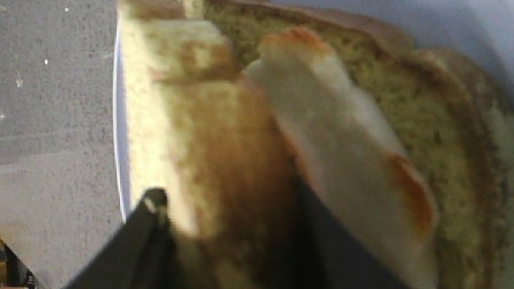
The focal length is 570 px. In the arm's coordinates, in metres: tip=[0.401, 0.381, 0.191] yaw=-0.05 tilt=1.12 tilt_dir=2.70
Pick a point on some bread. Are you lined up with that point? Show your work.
Bread: at (455, 125)
Where the gripper would land, going straight down: (355, 207)
Error right in the image ≈ 0.019 m
Error up in the image ≈ 0.020 m
Image right, in the arm's axes = (cos(yaw), sin(yaw)) = (cos(-0.05), sin(-0.05)) = (0.999, -0.050)
Image up, in the arm's axes = (-sin(yaw), cos(yaw)) = (0.050, 0.999)
Move = error right · image right + error up · image up = 0.019 · (0.999, -0.050) + 0.020 · (0.050, 0.999) = (0.020, 0.019) m
New position = tip + move = (0.401, 0.381) + (0.020, 0.019) = (0.421, 0.400) m
Length of the move = √(0.020² + 0.019²) = 0.028 m
Lined up (within 0.02 m)? 0.028 ≥ 0.02, so no
